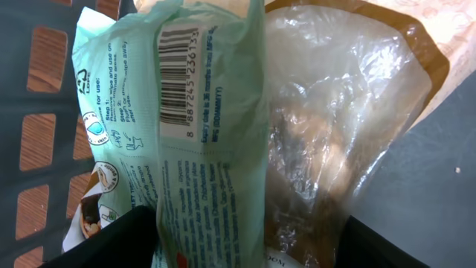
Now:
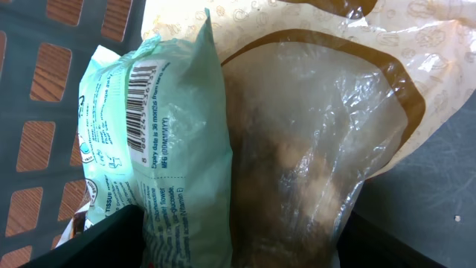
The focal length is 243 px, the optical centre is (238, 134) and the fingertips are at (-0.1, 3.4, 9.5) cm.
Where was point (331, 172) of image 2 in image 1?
[350, 143]
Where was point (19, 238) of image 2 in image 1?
[31, 239]
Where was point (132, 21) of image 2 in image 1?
[124, 1]
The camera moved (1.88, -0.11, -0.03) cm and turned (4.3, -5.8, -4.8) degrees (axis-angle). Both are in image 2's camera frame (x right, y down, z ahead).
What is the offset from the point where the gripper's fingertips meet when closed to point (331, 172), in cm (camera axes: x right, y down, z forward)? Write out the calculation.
Match in image 1: (350, 143)
Lens distortion: small
With the camera's turn undone = (350, 143) rotated by (-4.3, 5.8, 4.8) degrees = (380, 173)
Parallax in x = 380 - 331 = 49 px
Pixels from centre = 380 - 238 = 142 px
Depth = (focal length * move right - pixels from centre * move ahead) / parallax = (243 * 1.88 - 142 * (-0.03)) / 49 = (456.84 - (-4.26)) / 49 = 461.1 / 49 = 9.4 cm
Right of the camera = (x - centre x) * depth / focal length = (331 - 238) * 9.4 / 243 = 3.6 cm
Down from the camera = (y - centre y) * depth / focal length = (172 - 134) * 9.4 / 243 = 1.5 cm
Offset = (right, down, depth) - fingertips = (3.6, 1.5, 9.4) - (-0.1, 3.4, 9.5) = (3.7, -1.9, -0.1) cm
Between the fingers? maybe
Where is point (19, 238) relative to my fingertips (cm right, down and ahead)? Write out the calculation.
Match in image 1: (31, 239)
Lens distortion: small
With the camera's turn undone = (31, 239) rotated by (-4.3, 5.8, 4.8) degrees = (56, 236)
Parallax in x = 56 - 19 = 37 px
Pixels from centre = 56 - 238 = -182 px
Depth = (focal length * move right - pixels from centre * move ahead) / parallax = (243 * 1.88 - (-182) * (-0.03)) / 37 = (456.84 - 5.46) / 37 = 451.38 / 37 = 12.2 cm
Right of the camera = (x - centre x) * depth / focal length = (19 - 238) * 12.2 / 243 = -11.0 cm
Down from the camera = (y - centre y) * depth / focal length = (238 - 134) * 12.2 / 243 = 5.2 cm
Offset = (right, down, depth) - fingertips = (-11.0, 5.2, 12.2) - (-0.1, 3.4, 9.5) = (-10.9, 1.8, 2.7) cm
Between the fingers? no
